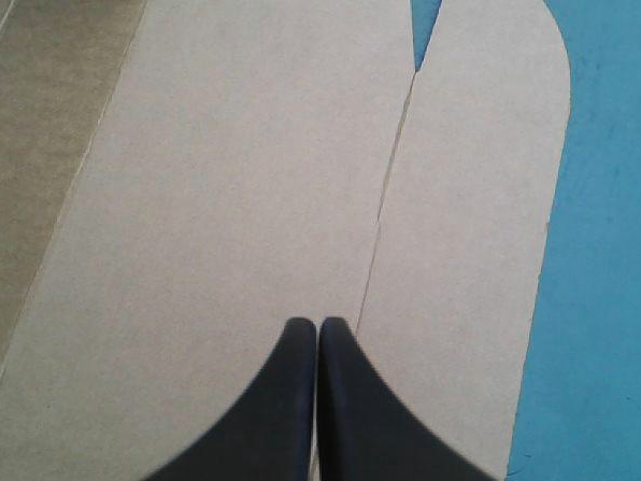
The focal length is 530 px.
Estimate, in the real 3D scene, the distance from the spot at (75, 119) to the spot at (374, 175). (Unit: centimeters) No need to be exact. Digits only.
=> 20
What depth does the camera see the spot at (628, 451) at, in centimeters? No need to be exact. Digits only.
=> 31
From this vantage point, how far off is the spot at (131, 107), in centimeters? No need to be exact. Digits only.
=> 34
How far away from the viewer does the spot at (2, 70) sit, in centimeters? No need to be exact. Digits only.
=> 34
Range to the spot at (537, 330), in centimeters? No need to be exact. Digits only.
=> 32
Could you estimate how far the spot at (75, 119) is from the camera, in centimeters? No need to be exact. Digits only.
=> 34
